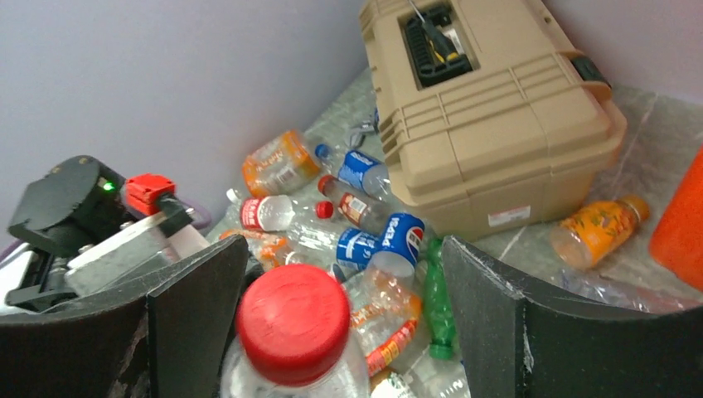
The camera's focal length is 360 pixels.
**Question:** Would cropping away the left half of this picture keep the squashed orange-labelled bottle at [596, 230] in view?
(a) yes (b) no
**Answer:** (a)

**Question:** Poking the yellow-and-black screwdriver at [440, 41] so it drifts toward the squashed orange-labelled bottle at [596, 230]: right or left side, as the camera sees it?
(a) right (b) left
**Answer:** (b)

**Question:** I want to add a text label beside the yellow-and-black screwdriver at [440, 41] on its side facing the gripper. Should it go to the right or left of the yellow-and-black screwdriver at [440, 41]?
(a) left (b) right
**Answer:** (a)

